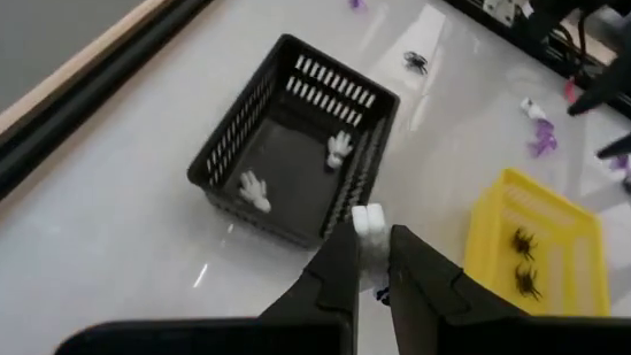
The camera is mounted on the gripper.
Estimate, in the real 3D scene, the distance from the surface at x=326, y=70 to the surface at x=223, y=99. Measure in cm. 9.1 centimeters
Camera distance of the surface at x=440, y=8 in cm? 50.6 centimeters
Range to the surface at x=27, y=314 in cm? 21.5 centimeters
Of the two, the surface at x=361, y=224 and the surface at x=223, y=99, which one is farther back? The surface at x=223, y=99
What distance separates the surface at x=485, y=26 from the camera in cm? 52.3 centimeters
Find the distance between the surface at x=243, y=141 and the camera. Measure in cm. 30.0 centimeters
How far away from the viewer does the surface at x=326, y=70 sit in cm? 31.3 centimeters
